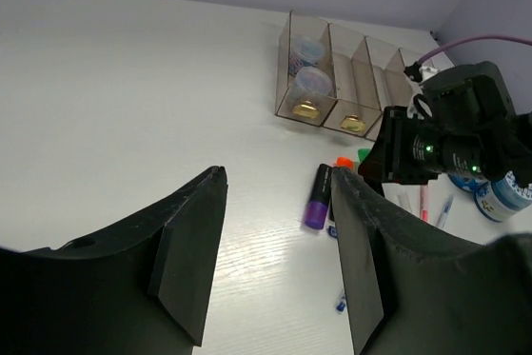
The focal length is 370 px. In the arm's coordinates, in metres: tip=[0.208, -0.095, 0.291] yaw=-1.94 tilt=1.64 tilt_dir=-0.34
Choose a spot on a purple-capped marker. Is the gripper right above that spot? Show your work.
Purple-capped marker: pixel (315, 216)
Going straight down, the gripper lands at: (183, 344)
Error right in the image ≈ 0.134 m
Error up in the image ≈ 0.154 m
Image right, in the arm's axes = (cos(yaw), sin(yaw)) = (cos(-1.94), sin(-1.94)) = (-0.361, -0.933)
Image up, in the arm's axes = (-sin(yaw), cos(yaw)) = (0.933, -0.361)
Move = error right · image right + error up · image up = 0.134 · (-0.361, -0.933) + 0.154 · (0.933, -0.361) = (0.095, -0.181) m
Target = tip + move = (0.208, -0.095) + (0.095, -0.181) = (0.303, -0.276) m
Length of the move = √(0.095² + (-0.181)²) = 0.204 m
Lined up (within 0.02 m)? 0.204 ≥ 0.02, so no
